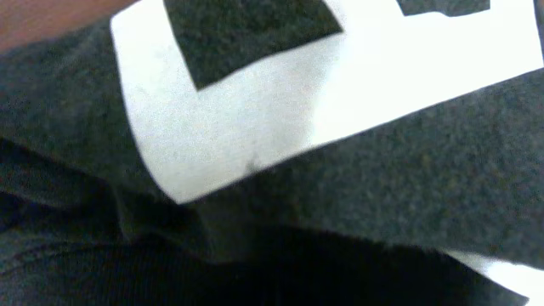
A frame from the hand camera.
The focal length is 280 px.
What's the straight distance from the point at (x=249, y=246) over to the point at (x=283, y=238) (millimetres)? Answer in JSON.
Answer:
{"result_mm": 14}
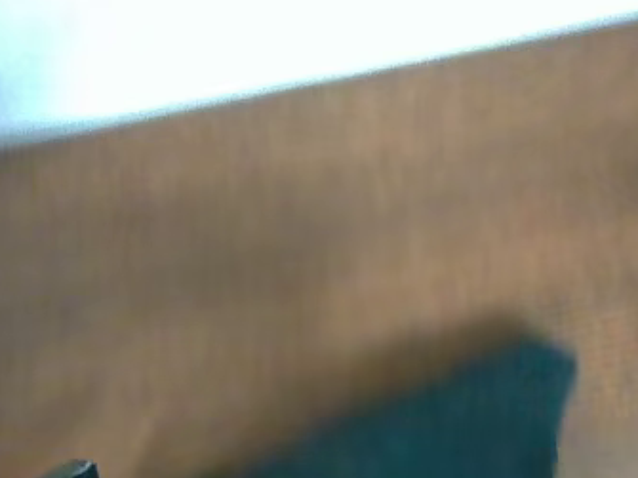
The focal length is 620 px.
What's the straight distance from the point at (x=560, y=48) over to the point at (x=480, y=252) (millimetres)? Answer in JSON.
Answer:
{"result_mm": 90}
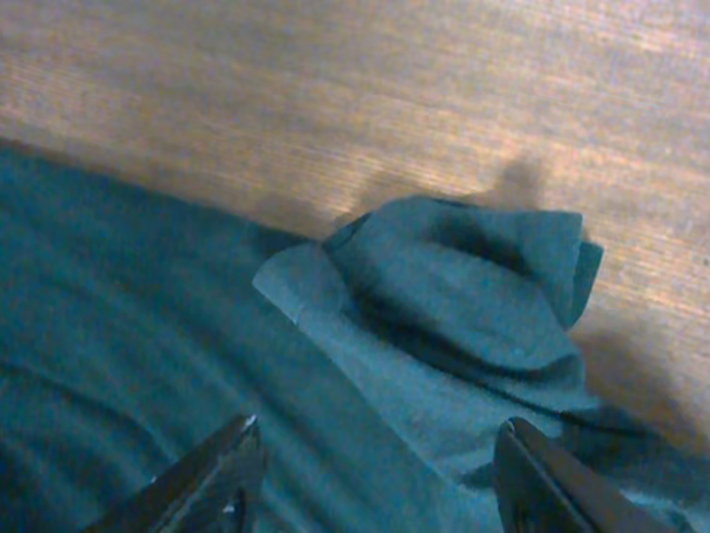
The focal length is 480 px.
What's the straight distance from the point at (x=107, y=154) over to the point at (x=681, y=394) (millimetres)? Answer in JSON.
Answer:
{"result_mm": 285}
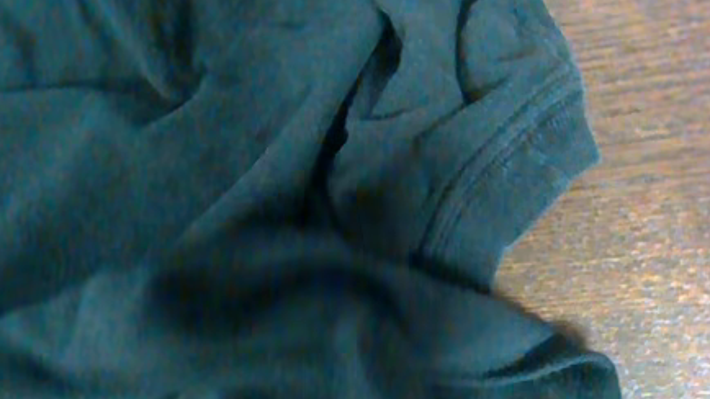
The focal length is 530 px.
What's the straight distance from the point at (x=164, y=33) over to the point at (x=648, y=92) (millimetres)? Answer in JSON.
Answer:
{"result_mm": 172}
